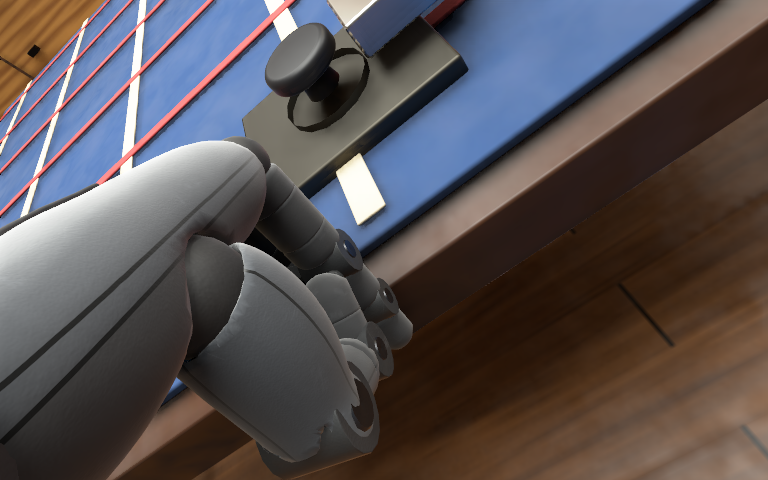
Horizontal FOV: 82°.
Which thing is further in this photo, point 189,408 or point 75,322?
point 189,408

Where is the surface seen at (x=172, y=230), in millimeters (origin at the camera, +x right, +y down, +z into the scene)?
(-38, -2, 79)

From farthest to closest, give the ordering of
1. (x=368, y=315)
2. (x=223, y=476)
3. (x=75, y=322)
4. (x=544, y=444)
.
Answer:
1. (x=223, y=476)
2. (x=544, y=444)
3. (x=368, y=315)
4. (x=75, y=322)

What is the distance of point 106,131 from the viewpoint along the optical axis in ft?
1.589

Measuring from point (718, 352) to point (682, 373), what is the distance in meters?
0.063

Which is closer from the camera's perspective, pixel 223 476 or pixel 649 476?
pixel 649 476

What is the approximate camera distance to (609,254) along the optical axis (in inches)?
34.48

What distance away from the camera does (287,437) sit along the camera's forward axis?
9.5cm

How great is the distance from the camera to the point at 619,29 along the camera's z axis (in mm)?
171

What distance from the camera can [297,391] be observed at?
91 millimetres

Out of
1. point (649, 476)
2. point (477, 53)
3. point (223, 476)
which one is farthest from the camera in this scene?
point (223, 476)

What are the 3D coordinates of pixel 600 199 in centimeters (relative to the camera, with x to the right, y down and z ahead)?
(9.4, -1.8, 19.2)

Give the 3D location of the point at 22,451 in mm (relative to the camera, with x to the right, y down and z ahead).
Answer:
(-41, 24, 51)

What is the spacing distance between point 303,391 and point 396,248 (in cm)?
10.9

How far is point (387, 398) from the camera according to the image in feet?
3.288

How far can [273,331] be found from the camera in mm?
86

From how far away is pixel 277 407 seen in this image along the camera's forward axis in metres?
0.090

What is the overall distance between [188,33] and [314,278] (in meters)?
0.452

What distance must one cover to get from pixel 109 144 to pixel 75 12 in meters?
2.447

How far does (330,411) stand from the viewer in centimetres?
9.8

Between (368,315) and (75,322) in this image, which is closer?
(75,322)

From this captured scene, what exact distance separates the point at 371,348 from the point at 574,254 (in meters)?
0.873

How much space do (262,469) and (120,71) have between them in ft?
3.125
